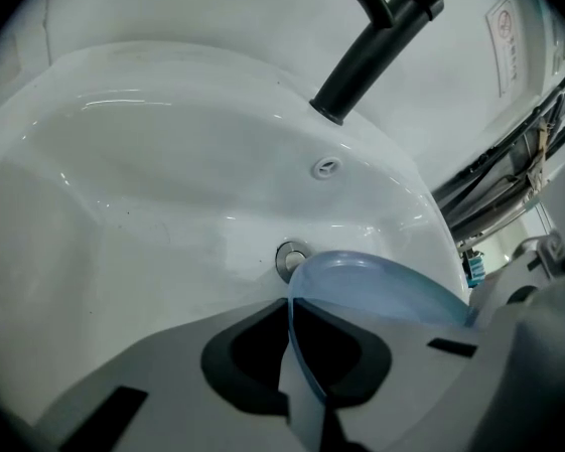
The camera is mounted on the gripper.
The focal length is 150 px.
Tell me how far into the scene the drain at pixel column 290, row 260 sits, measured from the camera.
0.192 m
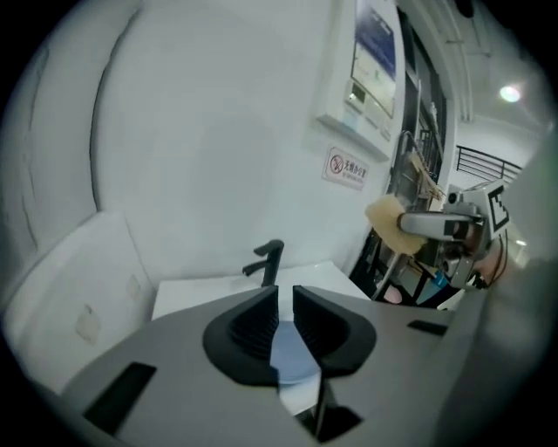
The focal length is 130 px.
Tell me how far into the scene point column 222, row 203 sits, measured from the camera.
0.338 m
